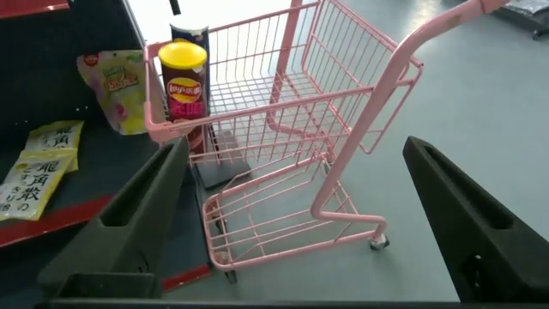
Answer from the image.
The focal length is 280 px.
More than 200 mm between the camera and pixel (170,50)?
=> Yes
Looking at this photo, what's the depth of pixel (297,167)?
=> 1154 mm
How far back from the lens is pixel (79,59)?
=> 648 mm
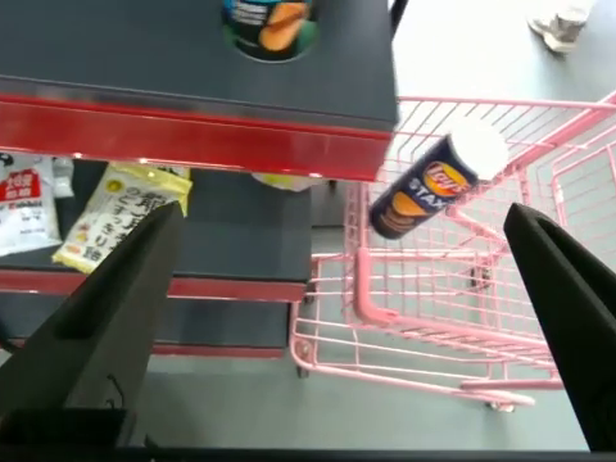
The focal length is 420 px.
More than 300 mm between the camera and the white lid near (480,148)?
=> Yes
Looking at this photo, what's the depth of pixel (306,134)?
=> 276 mm
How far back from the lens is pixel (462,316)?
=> 1219 mm
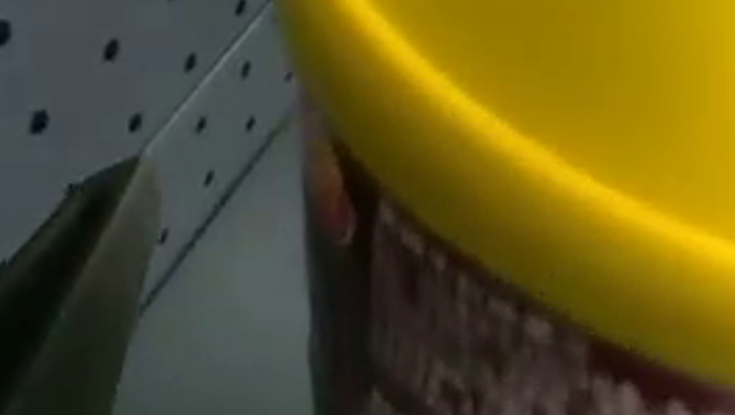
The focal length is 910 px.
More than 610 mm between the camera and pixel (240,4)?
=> No
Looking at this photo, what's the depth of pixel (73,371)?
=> 99 mm
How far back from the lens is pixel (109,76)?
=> 228 mm
